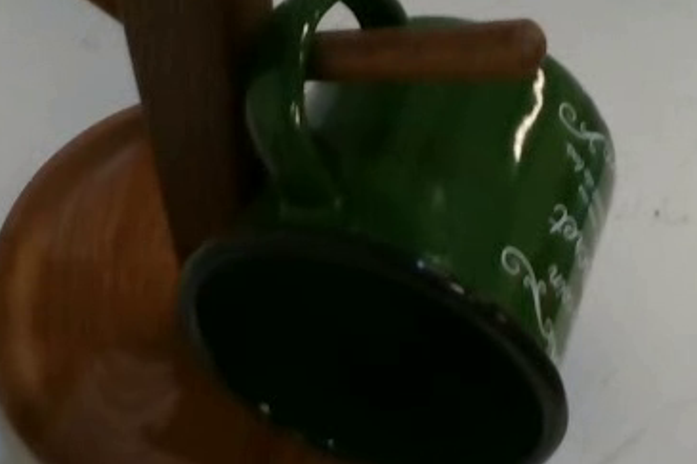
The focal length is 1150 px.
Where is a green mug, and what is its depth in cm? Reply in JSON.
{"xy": [384, 230], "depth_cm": 22.5}
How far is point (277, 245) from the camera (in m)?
0.229
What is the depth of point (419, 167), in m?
0.237
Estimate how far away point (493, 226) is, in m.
0.235
